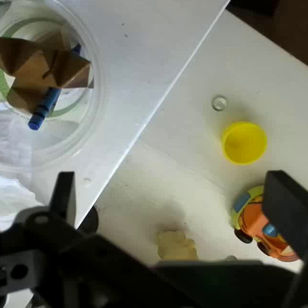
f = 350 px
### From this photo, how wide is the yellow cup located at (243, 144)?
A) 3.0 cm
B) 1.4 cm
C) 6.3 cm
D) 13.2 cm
C) 6.3 cm

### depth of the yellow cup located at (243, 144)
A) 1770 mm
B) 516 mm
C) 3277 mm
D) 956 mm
B) 516 mm

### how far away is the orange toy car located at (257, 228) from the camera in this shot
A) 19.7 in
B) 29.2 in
A) 19.7 in

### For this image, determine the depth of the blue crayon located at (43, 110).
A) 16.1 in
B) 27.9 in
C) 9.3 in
C) 9.3 in

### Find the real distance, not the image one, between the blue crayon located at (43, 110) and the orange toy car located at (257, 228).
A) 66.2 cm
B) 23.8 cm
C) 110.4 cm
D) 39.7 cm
D) 39.7 cm

